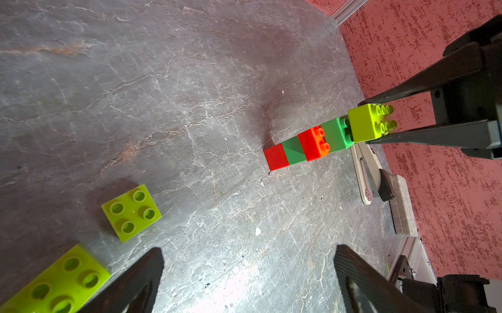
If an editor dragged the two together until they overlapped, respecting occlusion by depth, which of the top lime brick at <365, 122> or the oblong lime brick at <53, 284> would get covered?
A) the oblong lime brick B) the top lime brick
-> B
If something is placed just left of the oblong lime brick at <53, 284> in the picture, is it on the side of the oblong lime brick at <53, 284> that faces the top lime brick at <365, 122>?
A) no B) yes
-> A
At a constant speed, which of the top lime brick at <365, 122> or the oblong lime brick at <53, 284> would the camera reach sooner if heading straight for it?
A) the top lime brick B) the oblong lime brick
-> B
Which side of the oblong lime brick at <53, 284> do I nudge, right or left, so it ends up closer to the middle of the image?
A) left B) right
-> A
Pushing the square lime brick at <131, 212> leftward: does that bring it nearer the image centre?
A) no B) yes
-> A
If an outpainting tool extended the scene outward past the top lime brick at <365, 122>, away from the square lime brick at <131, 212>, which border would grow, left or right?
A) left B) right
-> B
